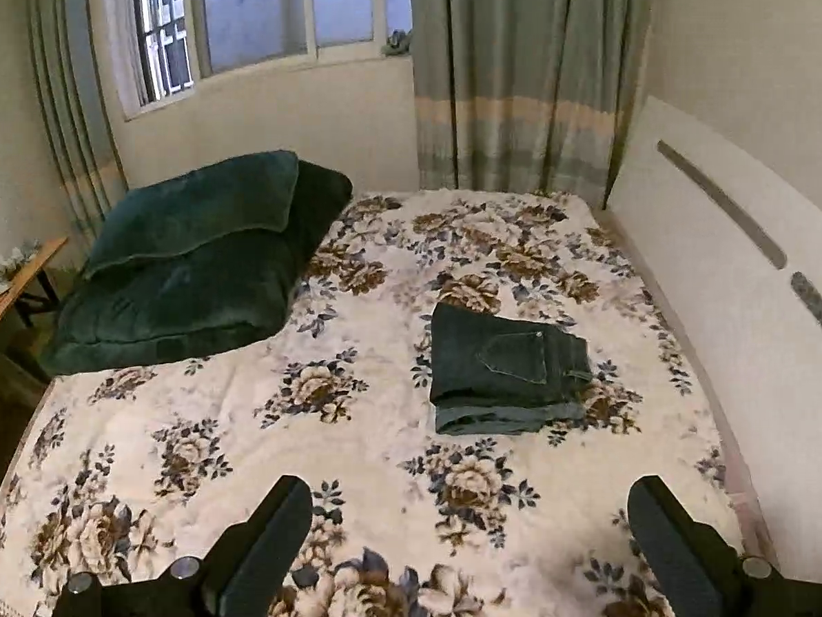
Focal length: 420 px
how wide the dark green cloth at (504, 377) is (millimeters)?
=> About 288mm.
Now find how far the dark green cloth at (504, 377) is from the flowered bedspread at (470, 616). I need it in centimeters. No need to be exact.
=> About 40cm.
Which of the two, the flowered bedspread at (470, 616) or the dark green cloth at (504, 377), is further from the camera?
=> The dark green cloth.
